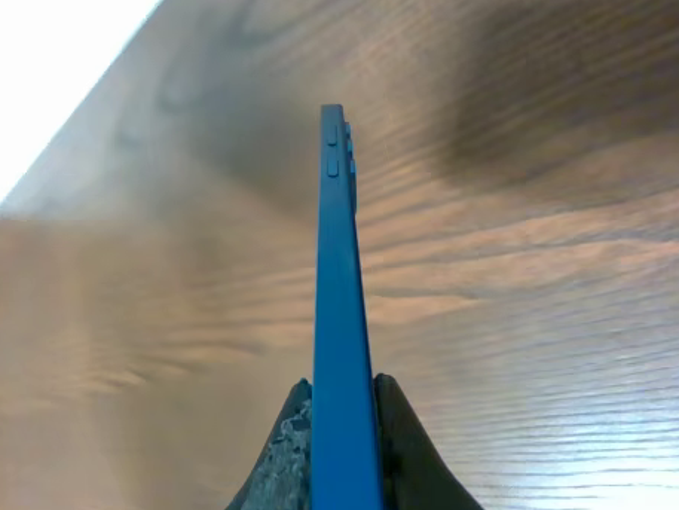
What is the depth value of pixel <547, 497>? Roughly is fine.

That's 22 cm.

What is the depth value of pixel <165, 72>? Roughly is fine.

That's 44 cm.

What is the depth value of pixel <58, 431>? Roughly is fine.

That's 57 cm.

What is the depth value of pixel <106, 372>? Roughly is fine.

That's 50 cm.

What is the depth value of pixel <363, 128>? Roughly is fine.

That's 30 cm.

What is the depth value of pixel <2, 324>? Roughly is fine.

That's 72 cm.

